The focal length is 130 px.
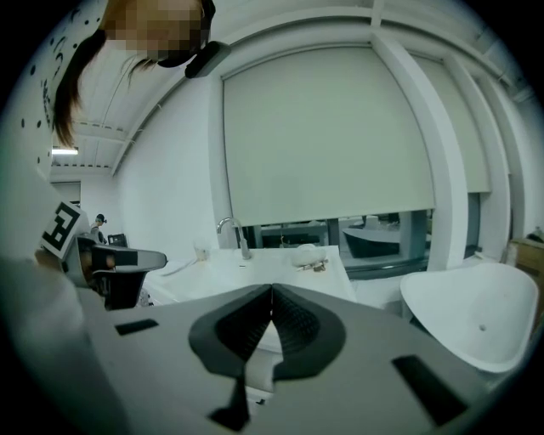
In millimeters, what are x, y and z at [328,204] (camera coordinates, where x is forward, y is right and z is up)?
(784, 355, 85)

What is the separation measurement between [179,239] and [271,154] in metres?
1.08

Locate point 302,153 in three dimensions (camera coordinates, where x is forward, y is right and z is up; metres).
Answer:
(0.795, 0.192, 0.434)

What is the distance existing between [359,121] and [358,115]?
5.0cm

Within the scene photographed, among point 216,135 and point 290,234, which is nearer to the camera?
point 216,135

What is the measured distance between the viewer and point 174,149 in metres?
0.93

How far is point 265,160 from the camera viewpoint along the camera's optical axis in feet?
2.88

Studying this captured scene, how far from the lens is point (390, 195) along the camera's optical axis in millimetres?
647

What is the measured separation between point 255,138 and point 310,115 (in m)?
0.44

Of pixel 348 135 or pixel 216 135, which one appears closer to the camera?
pixel 348 135

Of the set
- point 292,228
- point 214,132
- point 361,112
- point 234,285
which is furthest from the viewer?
point 292,228

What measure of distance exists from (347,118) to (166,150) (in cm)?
162.9

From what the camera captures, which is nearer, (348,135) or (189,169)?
(348,135)

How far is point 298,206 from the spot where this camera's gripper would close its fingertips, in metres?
0.77

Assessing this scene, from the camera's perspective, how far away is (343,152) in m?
0.71

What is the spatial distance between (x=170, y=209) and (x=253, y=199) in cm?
83.0

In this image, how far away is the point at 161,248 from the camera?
1.14 m

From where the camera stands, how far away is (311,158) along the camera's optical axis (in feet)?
2.56

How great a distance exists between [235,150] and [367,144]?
969mm

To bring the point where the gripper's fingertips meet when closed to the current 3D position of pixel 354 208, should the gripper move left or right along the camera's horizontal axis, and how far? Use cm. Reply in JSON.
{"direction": "right", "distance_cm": 52.1}

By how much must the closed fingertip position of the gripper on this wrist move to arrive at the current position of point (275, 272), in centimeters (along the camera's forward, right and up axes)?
(46.9, 1.7, -20.8)

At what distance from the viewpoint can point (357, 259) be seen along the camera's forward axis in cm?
118.0

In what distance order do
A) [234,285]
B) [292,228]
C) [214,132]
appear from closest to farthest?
[234,285]
[214,132]
[292,228]

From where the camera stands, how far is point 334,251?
0.61 m

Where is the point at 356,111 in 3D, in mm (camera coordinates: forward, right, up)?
(636, 574, 735)

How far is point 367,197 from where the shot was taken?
700mm

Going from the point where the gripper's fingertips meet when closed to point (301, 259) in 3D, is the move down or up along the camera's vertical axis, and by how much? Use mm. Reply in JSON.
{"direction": "down", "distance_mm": 138}
